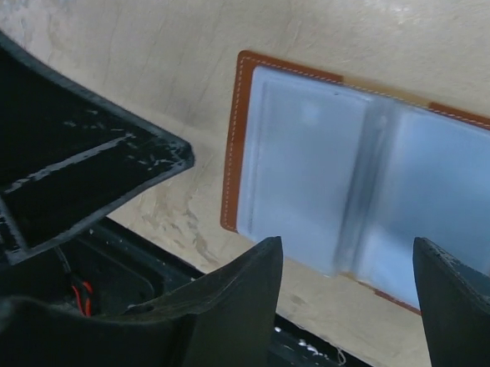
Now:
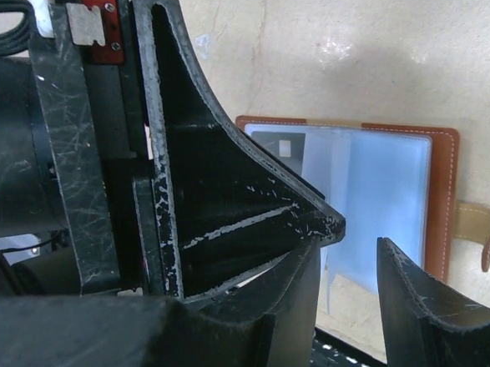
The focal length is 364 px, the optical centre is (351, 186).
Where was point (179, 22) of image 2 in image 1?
moved
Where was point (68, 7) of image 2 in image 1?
moved
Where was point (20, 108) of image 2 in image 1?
out of view
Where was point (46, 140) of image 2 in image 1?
out of view
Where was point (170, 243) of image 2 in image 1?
moved
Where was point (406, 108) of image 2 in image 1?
out of view
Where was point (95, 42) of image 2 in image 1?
out of view
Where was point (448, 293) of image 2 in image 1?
on the gripper
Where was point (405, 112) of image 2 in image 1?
out of view
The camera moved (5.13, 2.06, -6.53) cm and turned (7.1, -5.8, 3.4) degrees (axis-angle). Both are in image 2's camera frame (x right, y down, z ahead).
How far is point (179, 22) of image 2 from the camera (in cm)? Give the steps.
Same point in image 1: it moved, so can't triangulate
Depth by eye ≈ 9.8 cm
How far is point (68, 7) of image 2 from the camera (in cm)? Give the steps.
Same point in image 1: it moved, so can't triangulate
Depth by eye ≈ 8.8 cm
